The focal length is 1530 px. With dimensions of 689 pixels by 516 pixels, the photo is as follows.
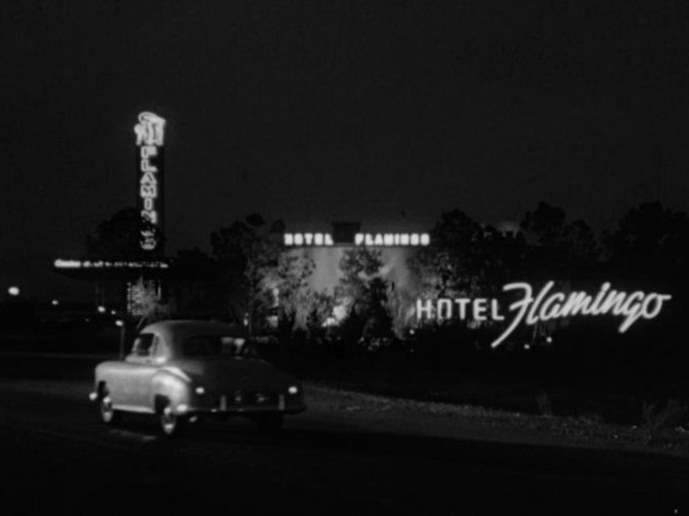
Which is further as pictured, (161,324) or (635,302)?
(635,302)

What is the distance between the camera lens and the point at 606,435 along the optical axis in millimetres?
24091

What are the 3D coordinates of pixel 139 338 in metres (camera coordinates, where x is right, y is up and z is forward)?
(-3.14, -1.23, 23.49)

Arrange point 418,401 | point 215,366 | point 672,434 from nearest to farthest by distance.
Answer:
point 215,366
point 672,434
point 418,401

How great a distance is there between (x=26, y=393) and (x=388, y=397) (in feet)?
27.2

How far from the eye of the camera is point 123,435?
2235cm

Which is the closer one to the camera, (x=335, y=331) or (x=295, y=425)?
(x=295, y=425)

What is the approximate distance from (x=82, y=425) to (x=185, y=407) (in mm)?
3600

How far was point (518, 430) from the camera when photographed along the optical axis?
80.6ft

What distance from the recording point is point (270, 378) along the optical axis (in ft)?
72.0

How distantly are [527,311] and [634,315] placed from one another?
444cm

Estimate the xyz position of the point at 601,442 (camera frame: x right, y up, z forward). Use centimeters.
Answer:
(377, -272, 2254)

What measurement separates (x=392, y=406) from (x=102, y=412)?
7.15m

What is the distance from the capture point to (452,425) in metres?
25.3

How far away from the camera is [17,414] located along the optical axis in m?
26.3

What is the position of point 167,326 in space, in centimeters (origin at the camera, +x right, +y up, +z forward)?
(-262, -102, 2273)

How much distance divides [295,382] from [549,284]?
1616 inches

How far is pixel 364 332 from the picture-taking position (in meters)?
78.7

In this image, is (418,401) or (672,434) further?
(418,401)

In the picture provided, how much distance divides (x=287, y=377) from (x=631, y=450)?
16.4 feet

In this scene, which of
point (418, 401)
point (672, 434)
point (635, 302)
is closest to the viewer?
point (672, 434)

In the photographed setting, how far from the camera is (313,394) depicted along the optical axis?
33.7 m

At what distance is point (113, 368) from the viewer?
2413 cm
